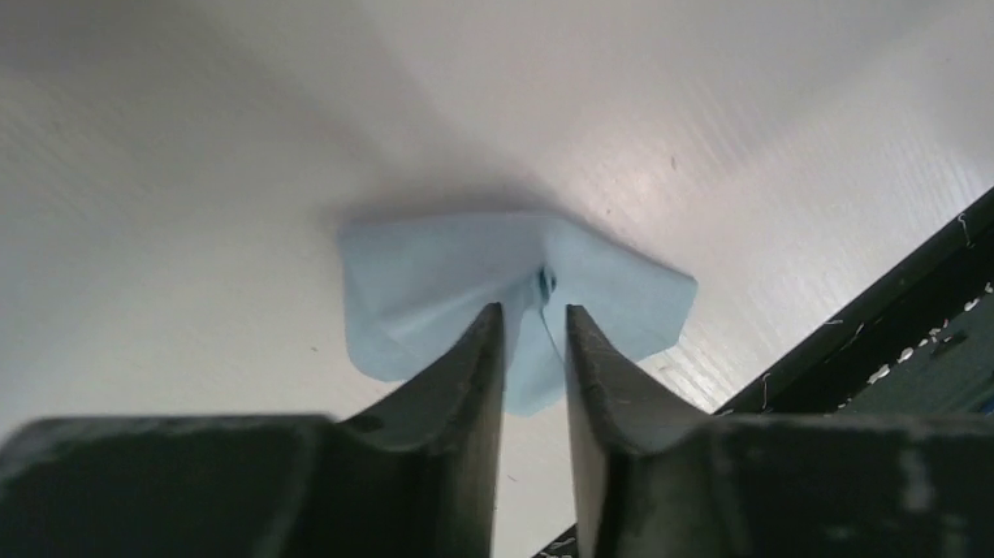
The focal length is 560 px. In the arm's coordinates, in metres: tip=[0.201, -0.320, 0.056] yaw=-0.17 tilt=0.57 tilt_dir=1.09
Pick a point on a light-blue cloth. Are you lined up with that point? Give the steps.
Light-blue cloth: at (435, 265)
Where the gripper would land: (510, 260)
Error right in the image ≈ -0.025 m
Error up in the image ≈ -0.001 m
Image right, in the arm's axes = (cos(yaw), sin(yaw)) = (cos(-0.17), sin(-0.17)) = (0.986, -0.169)
Image up, in the arm's axes = (-sin(yaw), cos(yaw)) = (0.169, 0.986)
Move = error right × image right + error up × image up = -0.025 × (0.986, -0.169) + (-0.001) × (0.169, 0.986) = (-0.025, 0.003) m
Goal = tip + move = (0.201, -0.320) + (-0.025, 0.003) = (0.176, -0.317) m
Length of the move = √((-0.025)² + 0.003²) = 0.025 m
Lined up (within 0.02 m)? 0.025 ≥ 0.02, so no
